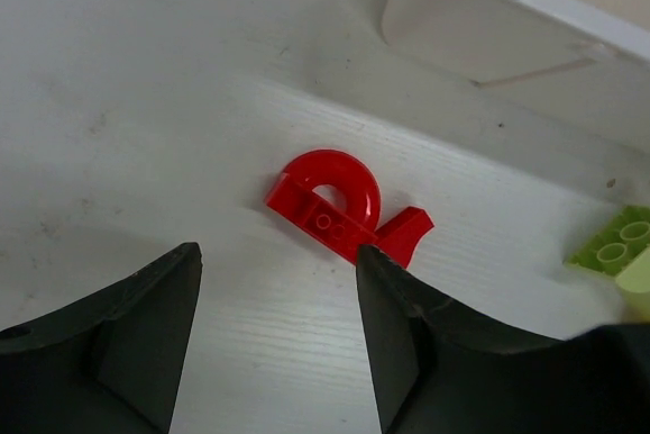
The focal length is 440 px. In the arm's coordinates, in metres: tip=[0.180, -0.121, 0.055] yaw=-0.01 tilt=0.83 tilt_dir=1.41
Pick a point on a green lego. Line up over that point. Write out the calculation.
Green lego: pixel (619, 250)
Going straight down, the gripper lands at: (271, 233)
Offset right in the picture ~ 0.164 m
Offset up in the picture ~ -0.011 m
Picture right, in the arm's axes = (cos(yaw), sin(yaw)) = (cos(-0.01), sin(-0.01)) = (1.000, -0.010)
Picture up, in the arm's axes = (-sin(yaw), cos(yaw)) = (0.010, 1.000)
Move = offset right * picture right + offset up * picture up = 0.164 * (1.000, -0.010) + (-0.011) * (0.010, 1.000) = (0.164, -0.013) m
Target = tip + move = (0.180, -0.121) + (0.164, -0.013) = (0.344, -0.134) m
Length of the move = sqrt(0.164**2 + (-0.013)**2) = 0.165 m
Lined up before the move (within 0.02 m)? 0.165 >= 0.02, so no
